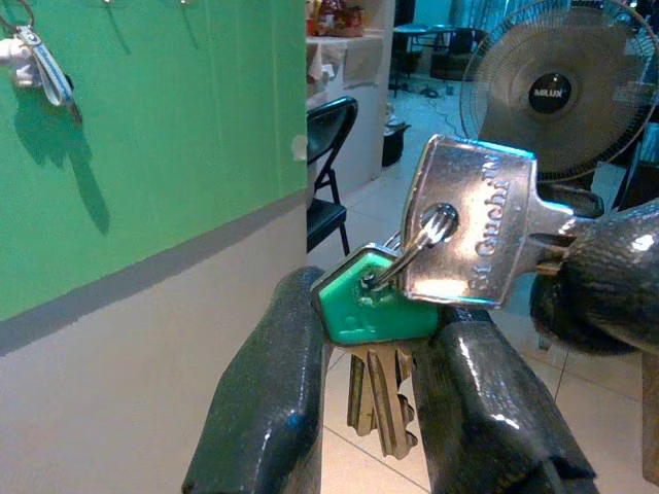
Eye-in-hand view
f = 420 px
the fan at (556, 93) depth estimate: 1.030 m
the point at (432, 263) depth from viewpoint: 0.072 m
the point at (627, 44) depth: 0.945 m
